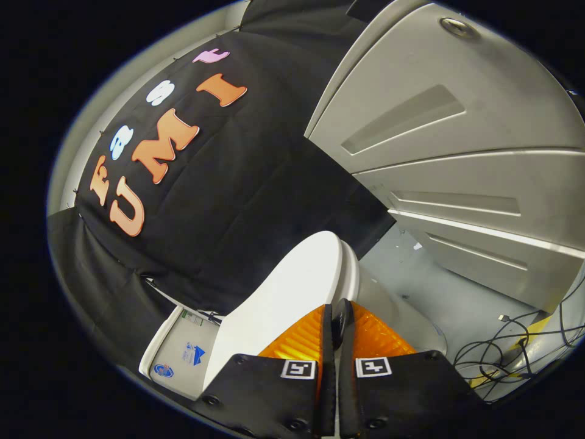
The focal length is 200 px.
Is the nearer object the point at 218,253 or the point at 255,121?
the point at 255,121

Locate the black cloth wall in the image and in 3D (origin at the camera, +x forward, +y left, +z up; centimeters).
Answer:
(245, 183), at (101.1, 25.1, 21.0)

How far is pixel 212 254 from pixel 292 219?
0.560m

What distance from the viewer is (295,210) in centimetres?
110.3

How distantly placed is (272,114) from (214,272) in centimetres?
112.2

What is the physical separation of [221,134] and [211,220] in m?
0.526

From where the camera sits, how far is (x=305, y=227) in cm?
115.8

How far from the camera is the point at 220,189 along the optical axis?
1.005 meters

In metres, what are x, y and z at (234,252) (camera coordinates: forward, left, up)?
(1.167, 0.356, -0.219)

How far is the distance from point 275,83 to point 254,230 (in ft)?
3.061

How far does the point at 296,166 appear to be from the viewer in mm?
1008

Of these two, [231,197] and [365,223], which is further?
[365,223]

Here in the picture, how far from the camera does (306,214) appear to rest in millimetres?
1123

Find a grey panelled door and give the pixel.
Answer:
(458,152)

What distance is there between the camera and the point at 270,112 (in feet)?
2.885

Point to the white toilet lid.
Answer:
[281, 292]

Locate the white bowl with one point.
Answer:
(410, 317)

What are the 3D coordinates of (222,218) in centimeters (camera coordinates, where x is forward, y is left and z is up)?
(107.2, 39.3, 0.9)

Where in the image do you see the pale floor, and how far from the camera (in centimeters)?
(452, 292), 34.0 centimeters

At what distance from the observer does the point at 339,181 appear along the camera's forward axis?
106.7 centimetres

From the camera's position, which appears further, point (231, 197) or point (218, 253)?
point (218, 253)

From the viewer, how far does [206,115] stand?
84.1 centimetres
